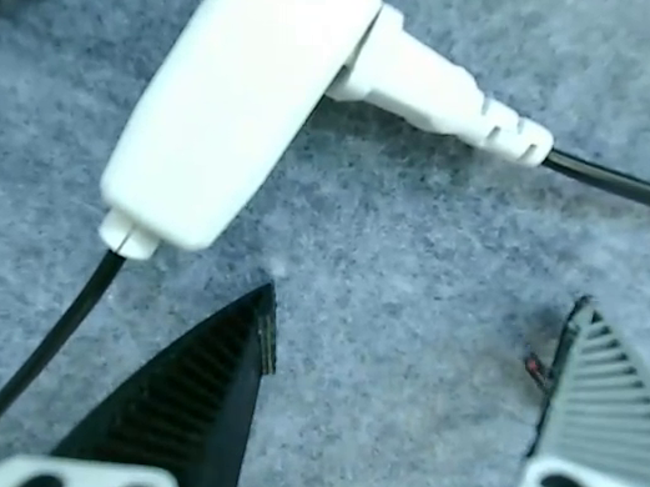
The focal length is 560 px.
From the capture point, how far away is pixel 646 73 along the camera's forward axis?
0.358ft

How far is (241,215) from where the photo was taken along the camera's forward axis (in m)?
0.115

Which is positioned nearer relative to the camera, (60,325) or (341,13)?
(341,13)

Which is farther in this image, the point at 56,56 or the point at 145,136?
the point at 56,56

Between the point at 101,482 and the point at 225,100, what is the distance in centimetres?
5.4

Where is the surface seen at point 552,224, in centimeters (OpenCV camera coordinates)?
(4.7, -0.4, 11.8)

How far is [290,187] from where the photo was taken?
4.46 inches

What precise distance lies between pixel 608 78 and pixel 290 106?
2.61 inches

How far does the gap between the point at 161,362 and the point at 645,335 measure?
103 mm

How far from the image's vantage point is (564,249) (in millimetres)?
120

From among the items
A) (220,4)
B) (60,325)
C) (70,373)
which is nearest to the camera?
(220,4)

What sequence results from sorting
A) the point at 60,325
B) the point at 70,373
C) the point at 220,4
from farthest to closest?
the point at 70,373 > the point at 60,325 > the point at 220,4

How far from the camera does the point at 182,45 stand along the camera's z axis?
0.078 m

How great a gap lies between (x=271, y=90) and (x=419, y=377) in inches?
3.00

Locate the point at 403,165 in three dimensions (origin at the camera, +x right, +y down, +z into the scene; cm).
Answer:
(1.6, -1.6, 11.3)

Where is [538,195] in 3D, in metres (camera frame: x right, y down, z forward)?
(0.043, -0.010, 0.116)

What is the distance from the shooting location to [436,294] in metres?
0.122

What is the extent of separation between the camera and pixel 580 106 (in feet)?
0.363

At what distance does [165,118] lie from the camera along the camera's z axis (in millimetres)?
80

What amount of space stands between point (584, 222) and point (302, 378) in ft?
0.224

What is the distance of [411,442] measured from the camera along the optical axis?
133mm

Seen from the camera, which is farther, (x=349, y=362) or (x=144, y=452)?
(x=349, y=362)
